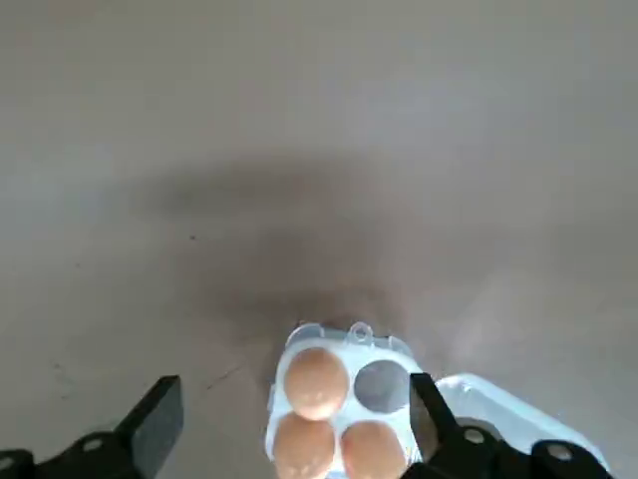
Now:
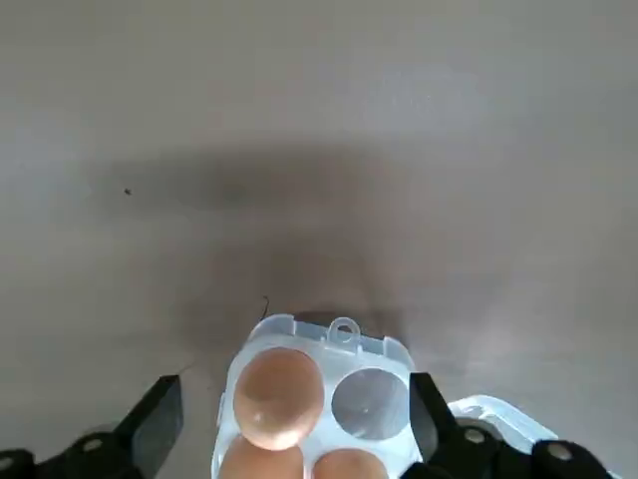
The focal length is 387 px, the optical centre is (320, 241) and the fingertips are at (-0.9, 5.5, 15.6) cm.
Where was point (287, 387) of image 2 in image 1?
[321, 376]
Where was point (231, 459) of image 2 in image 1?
[281, 434]
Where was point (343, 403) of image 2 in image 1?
[362, 386]
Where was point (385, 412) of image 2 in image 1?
[393, 391]
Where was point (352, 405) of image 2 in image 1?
[369, 387]
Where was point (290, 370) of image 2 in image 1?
[322, 364]
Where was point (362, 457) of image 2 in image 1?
[378, 426]
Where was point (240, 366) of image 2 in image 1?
[286, 363]
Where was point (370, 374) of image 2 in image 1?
[381, 364]
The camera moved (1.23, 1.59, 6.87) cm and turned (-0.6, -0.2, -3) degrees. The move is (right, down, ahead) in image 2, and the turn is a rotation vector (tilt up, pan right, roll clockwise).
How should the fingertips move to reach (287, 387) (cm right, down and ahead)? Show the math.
In image 1: (321, 376)
Lens distortion: small
Corrected for the turn = (321, 376) rotated by (0.6, 0.2, 3) degrees = (315, 371)
Disparity in x = 315 - 287 = 28 px
Pixels from centre = 315 - 320 = -5 px
Depth = (focal length * move right - pixels from centre * move ahead) / disparity = (387 * 1.23 - (-5) * 6.87) / 28 = (476.01 - (-34.35)) / 28 = 510.36 / 28 = 18.2 cm
Right of the camera = (x - centre x) * depth / focal length = (287 - 320) * 18.2 / 387 = -1.6 cm
Down from the camera = (y - centre y) * depth / focal length = (387 - 241) * 18.2 / 387 = 6.9 cm
From the fingertips = (right, down, depth) - fingertips = (-1.6, 6.9, 18.2) - (-0.9, 5.5, 15.6) = (-0.7, 1.4, 2.6) cm
Is that point where the fingertips would close? no
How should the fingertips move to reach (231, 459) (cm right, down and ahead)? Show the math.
In image 1: (281, 434)
Lens distortion: small
Corrected for the turn = (281, 434) rotated by (0.6, 0.2, 3) degrees = (273, 427)
Disparity in x = 273 - 231 = 42 px
Pixels from centre = 273 - 320 = -47 px
Depth = (focal length * move right - pixels from centre * move ahead) / disparity = (387 * 1.23 - (-47) * 6.87) / 42 = (476.01 - (-322.89)) / 42 = 798.9 / 42 = 19.0 cm
Right of the camera = (x - centre x) * depth / focal length = (231 - 320) * 19.0 / 387 = -4.4 cm
Down from the camera = (y - centre y) * depth / focal length = (459 - 241) * 19.0 / 387 = 10.7 cm
From the fingertips = (right, down, depth) - fingertips = (-4.4, 10.7, 19.0) - (-0.9, 5.5, 15.6) = (-3.5, 5.2, 3.4) cm
Is that point where the fingertips would close? no
